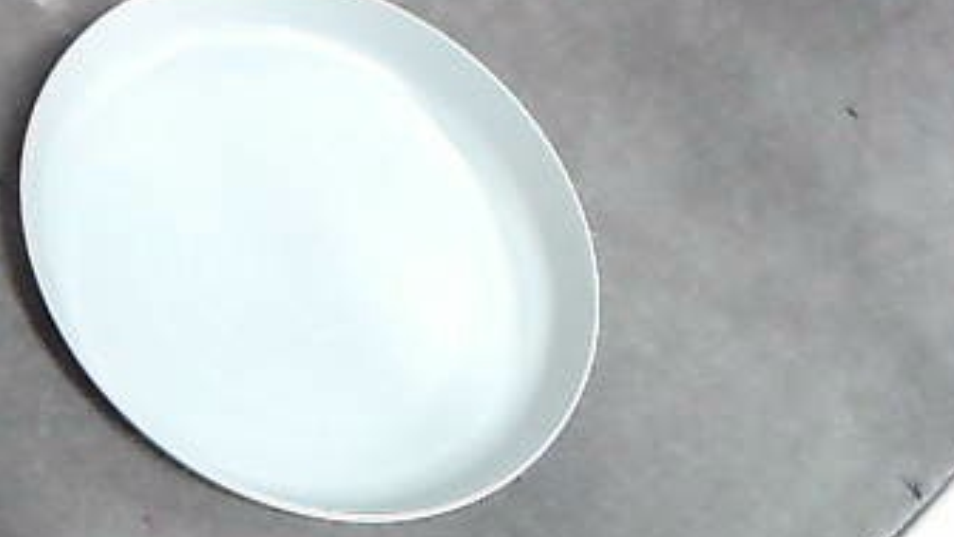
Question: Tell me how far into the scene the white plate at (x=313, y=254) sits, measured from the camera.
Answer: about 40.5 cm

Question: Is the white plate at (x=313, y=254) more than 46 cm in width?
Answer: no

